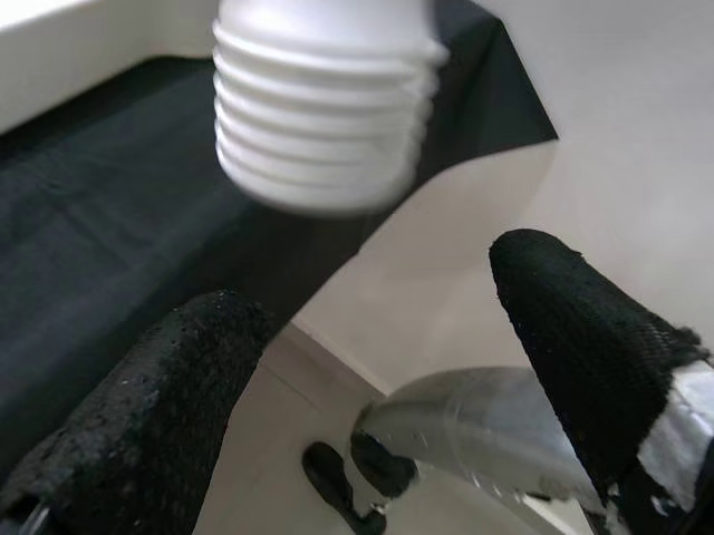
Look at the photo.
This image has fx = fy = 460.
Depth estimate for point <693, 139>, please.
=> 336 millimetres.
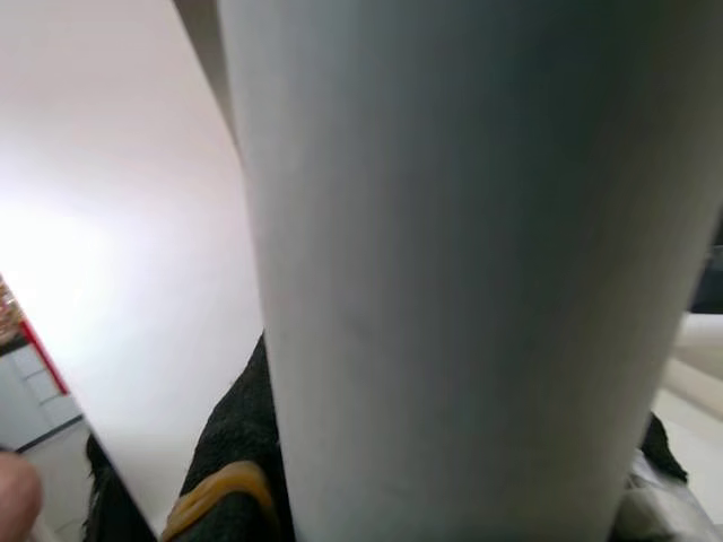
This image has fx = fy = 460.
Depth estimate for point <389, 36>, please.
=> 45 millimetres.
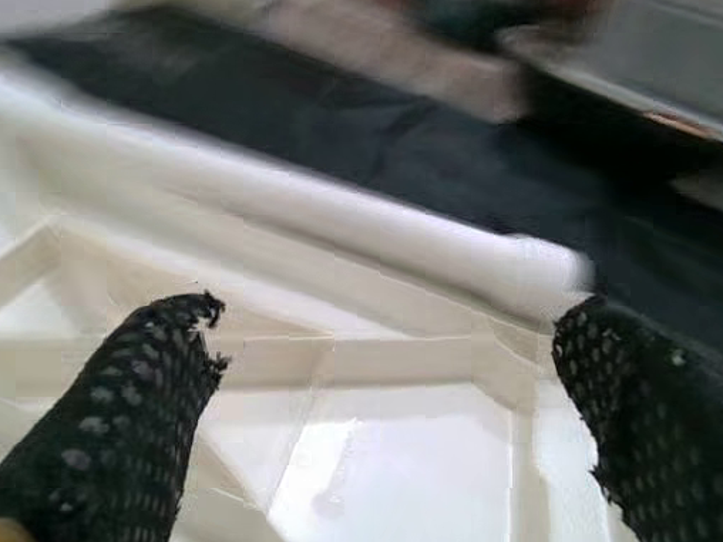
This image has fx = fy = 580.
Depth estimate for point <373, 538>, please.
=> 222 millimetres.
